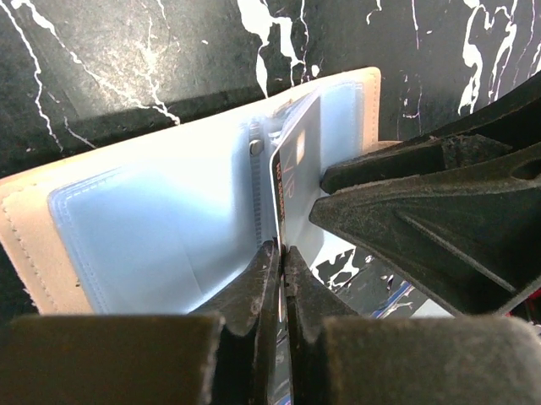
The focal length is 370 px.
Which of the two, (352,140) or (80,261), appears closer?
(80,261)

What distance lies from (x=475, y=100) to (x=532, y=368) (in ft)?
0.858

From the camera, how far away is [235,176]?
5.64 inches

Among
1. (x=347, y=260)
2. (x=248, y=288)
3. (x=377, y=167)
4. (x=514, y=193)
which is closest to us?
(x=248, y=288)

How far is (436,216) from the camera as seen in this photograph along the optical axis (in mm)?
129

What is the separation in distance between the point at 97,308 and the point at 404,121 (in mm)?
177

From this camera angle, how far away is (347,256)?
22.9cm

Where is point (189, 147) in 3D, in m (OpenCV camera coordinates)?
(-0.028, -0.019, 0.128)

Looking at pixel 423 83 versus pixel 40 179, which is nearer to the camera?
pixel 40 179

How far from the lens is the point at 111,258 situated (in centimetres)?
12.5

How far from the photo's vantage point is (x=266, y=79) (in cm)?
13.9

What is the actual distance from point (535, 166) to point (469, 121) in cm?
4.7

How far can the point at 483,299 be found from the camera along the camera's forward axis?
5.28 inches

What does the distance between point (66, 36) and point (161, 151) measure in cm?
4.1

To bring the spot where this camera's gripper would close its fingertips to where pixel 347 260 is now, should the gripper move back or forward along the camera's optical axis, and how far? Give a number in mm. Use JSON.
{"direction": "forward", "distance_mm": 82}

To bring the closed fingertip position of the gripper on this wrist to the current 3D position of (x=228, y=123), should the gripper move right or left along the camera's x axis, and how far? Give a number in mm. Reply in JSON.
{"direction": "left", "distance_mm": 19}

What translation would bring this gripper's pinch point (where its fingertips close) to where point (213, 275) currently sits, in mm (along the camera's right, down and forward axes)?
(-28, 12, 7)

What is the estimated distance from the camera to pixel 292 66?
0.143 meters

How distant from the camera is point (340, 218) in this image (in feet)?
0.477

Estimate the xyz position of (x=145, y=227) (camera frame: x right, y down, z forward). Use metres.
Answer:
(-0.043, 0.009, 0.129)

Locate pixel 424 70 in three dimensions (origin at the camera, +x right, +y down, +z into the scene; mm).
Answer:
(85, -72, 196)

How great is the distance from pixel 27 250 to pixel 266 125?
89 mm

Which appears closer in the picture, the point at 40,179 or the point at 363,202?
the point at 40,179

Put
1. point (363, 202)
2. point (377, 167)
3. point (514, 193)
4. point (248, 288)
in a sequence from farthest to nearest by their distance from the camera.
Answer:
point (377, 167)
point (363, 202)
point (514, 193)
point (248, 288)

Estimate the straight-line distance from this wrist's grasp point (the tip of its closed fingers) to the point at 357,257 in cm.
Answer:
10.5

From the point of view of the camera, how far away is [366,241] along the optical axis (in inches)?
5.79
